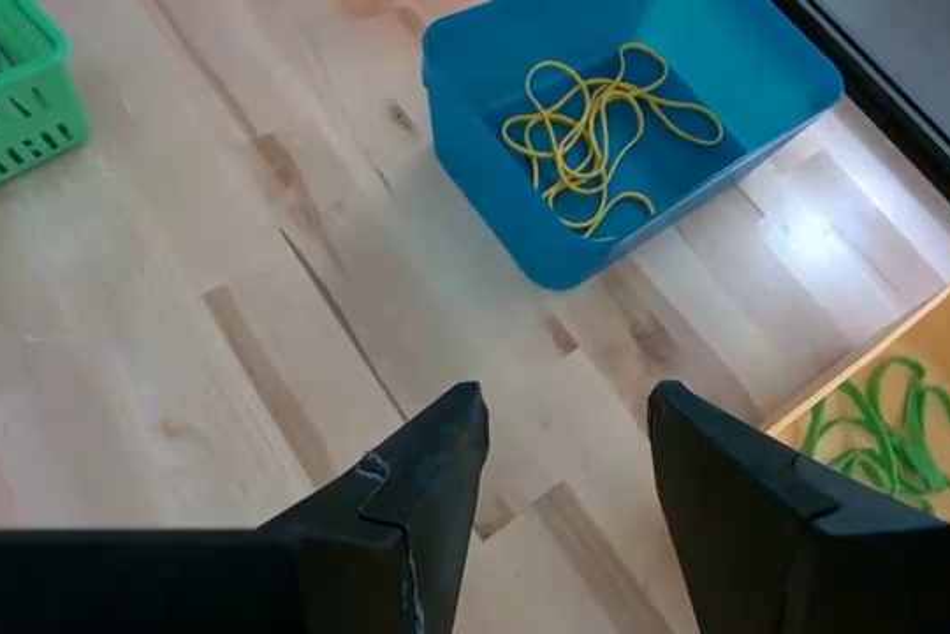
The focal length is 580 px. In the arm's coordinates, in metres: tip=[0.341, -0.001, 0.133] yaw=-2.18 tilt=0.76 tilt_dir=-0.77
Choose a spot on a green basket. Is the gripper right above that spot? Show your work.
Green basket: pixel (21, 106)
Spot straight below the gripper: (494, 485)
Gap right in the image ≈ -0.194 m
Gap up in the image ≈ 0.135 m
Image right, in the arm's axes = (cos(yaw), sin(yaw)) = (cos(-2.18), sin(-2.18)) = (-0.572, -0.820)
Image up, in the arm's axes = (-sin(yaw), cos(yaw)) = (0.820, -0.572)
Move = gap right * image right + gap up * image up = -0.194 * (-0.572, -0.820) + 0.135 * (0.820, -0.572) = (0.222, 0.082) m
New position = tip + move = (0.341, -0.001) + (0.222, 0.082) = (0.563, 0.081) m
Distance to move = sqrt(0.222^2 + 0.082^2) = 0.237 m
Lined up (within 0.02 m)? 0.237 >= 0.02, so no
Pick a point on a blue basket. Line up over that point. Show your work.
Blue basket: pixel (748, 64)
Spot straight below the gripper: (494, 485)
Gap right in the image ≈ 0.136 m
Gap up in the image ≈ 0.225 m
Image right, in the arm's axes = (cos(yaw), sin(yaw)) = (cos(-2.18), sin(-2.18)) = (-0.572, -0.820)
Image up, in the arm's axes = (-sin(yaw), cos(yaw)) = (0.820, -0.572)
Move = gap right * image right + gap up * image up = 0.136 * (-0.572, -0.820) + 0.225 * (0.820, -0.572) = (0.107, -0.240) m
New position = tip + move = (0.341, -0.001) + (0.107, -0.240) = (0.448, -0.241) m
Distance to move = sqrt(0.107^2 + (-0.240)^2) = 0.263 m
Lined up to begin with (within 0.02 m)? 0.263 >= 0.02, so no
